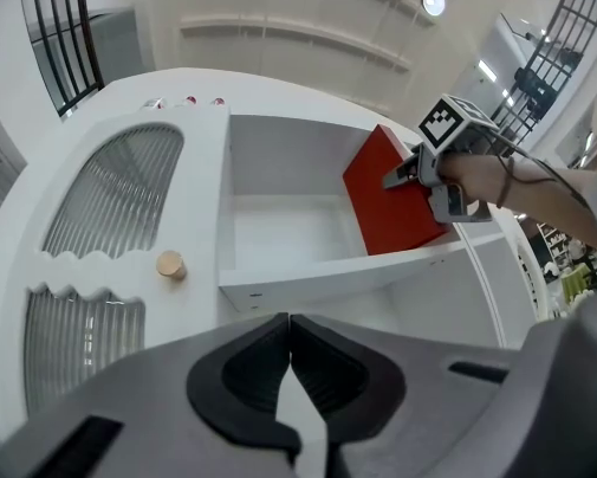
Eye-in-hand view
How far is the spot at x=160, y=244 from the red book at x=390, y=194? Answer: approx. 36.2 cm
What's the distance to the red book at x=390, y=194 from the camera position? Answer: approx. 31.6 cm
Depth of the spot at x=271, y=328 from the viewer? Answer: approx. 8.8 cm
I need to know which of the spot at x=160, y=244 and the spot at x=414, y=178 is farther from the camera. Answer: the spot at x=414, y=178
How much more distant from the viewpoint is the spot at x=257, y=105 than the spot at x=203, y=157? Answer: approx. 67.3 cm
